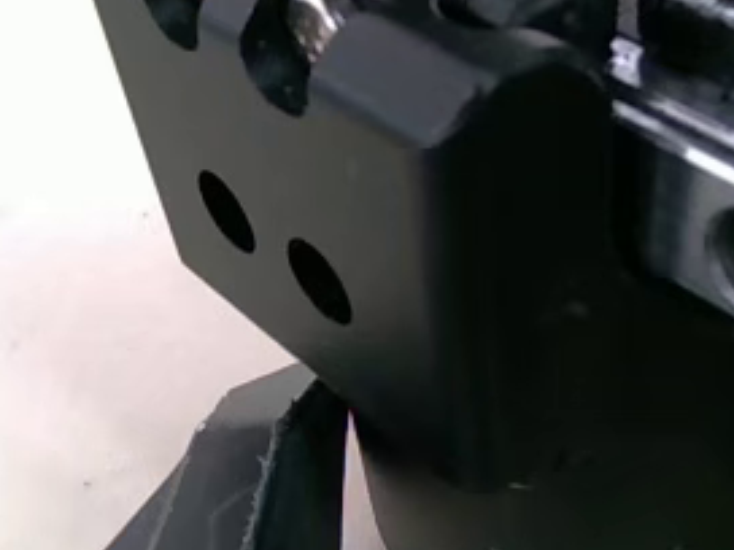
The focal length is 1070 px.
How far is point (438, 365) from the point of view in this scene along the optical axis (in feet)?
0.205

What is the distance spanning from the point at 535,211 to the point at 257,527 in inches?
1.06

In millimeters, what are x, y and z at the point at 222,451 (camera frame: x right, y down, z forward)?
(-10, 12, 74)

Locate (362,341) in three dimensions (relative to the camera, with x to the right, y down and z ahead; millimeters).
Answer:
(0, 4, 66)

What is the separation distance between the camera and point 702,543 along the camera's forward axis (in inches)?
3.16

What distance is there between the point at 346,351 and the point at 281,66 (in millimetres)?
18

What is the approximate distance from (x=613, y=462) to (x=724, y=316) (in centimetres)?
1.5

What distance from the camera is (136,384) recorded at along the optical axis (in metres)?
0.127

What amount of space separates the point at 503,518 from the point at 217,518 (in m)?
0.025

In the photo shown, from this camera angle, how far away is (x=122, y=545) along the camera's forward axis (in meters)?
0.070

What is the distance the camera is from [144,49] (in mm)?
73

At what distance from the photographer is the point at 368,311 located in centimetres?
6.4

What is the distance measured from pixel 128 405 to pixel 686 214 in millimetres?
83

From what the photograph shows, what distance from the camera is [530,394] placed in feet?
0.207

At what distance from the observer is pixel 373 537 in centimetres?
10.6

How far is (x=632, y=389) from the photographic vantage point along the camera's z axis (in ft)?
0.212

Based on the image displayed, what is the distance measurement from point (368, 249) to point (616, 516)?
0.032m

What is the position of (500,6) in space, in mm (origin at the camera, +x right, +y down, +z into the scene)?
(7, -14, 55)
